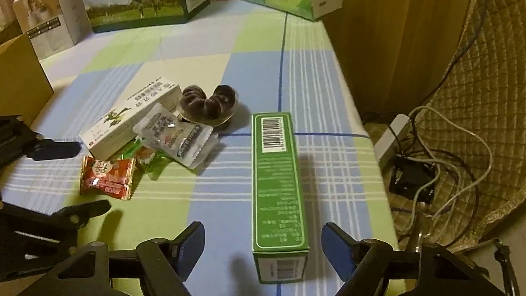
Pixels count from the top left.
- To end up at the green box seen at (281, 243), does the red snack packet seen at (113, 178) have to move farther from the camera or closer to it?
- closer
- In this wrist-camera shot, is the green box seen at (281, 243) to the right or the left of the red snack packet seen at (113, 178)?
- right
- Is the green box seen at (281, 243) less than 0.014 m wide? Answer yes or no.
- no
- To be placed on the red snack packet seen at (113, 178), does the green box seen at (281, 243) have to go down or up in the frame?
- up
